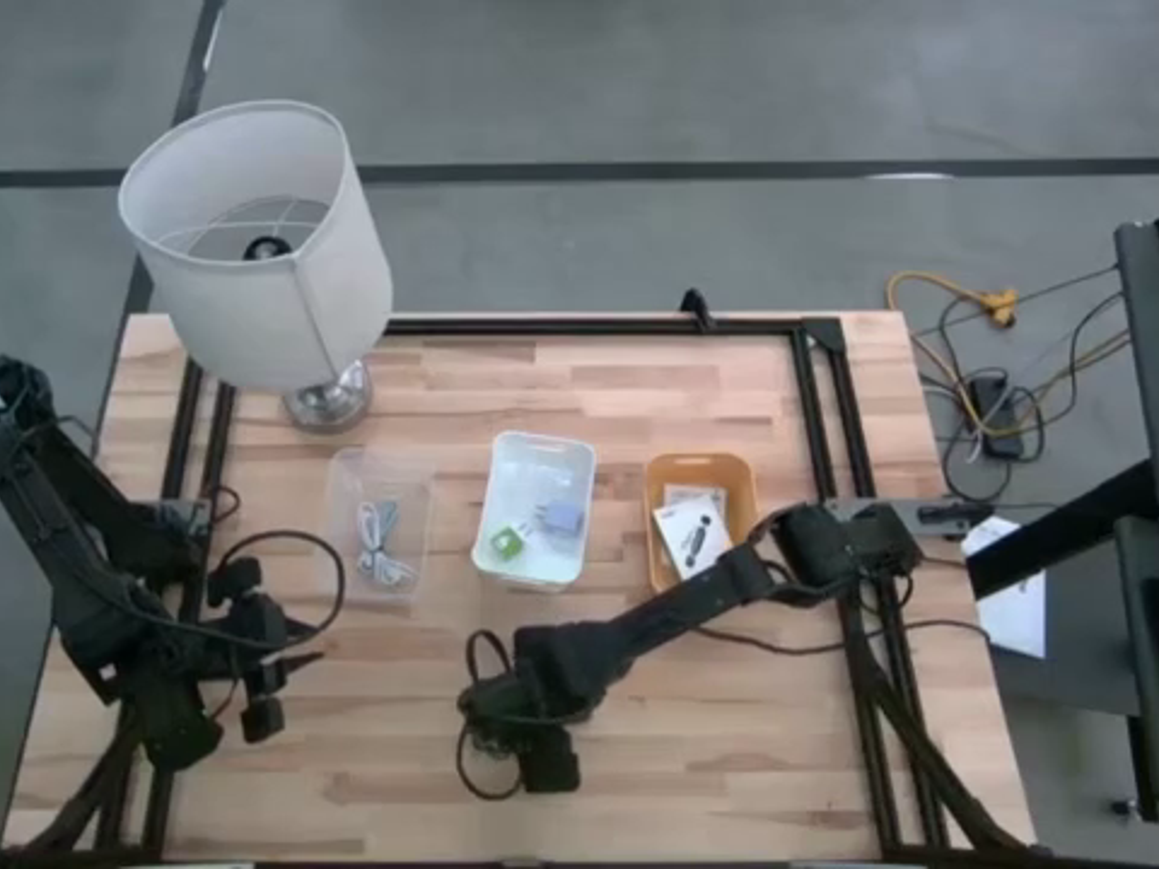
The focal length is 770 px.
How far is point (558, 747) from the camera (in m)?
0.860
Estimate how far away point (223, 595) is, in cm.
81.5
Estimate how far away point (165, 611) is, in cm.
67.7
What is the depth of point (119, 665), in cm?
69.7
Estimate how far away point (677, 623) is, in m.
0.692
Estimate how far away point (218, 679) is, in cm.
74.9
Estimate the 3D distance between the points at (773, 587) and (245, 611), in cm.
49.1
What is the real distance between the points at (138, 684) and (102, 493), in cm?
25.6
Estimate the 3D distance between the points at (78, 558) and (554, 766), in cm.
52.3
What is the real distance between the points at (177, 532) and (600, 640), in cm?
53.5
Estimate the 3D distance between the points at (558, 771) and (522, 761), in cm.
4.1
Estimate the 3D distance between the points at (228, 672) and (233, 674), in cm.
0.8
